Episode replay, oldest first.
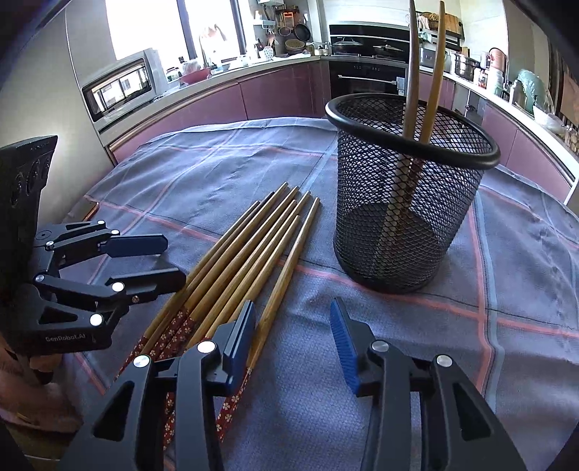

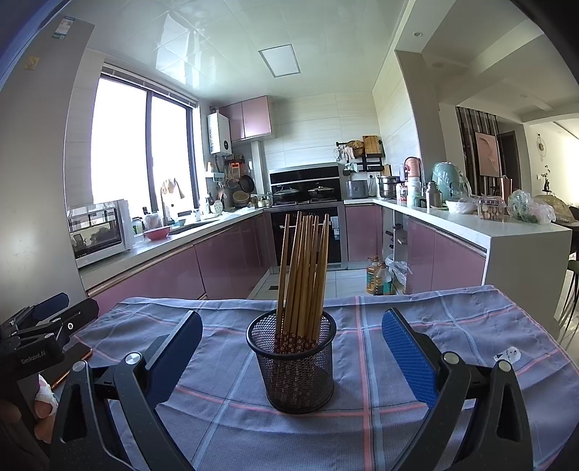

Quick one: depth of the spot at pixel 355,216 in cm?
233.7
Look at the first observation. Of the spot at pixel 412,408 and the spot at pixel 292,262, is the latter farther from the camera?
yes
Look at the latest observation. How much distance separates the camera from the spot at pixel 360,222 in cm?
234.4
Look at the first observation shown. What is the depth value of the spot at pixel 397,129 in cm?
11.3
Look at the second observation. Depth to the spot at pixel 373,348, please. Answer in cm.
28.1
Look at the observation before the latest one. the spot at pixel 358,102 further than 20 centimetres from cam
no
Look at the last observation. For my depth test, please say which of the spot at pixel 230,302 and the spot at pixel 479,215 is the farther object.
spot at pixel 479,215
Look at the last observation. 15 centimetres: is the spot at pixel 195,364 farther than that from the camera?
yes
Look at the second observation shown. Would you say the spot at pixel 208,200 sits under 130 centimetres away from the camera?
no
